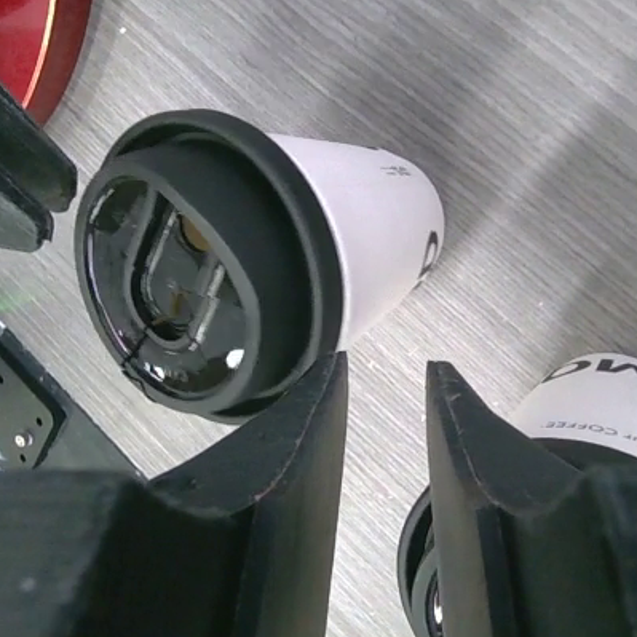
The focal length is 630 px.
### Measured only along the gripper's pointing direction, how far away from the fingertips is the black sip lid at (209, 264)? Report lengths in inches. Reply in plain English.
Looks like 0.9in.

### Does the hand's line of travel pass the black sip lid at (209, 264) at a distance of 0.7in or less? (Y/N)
N

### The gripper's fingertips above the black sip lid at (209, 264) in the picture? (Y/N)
N.

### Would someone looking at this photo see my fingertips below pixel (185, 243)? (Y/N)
Y.

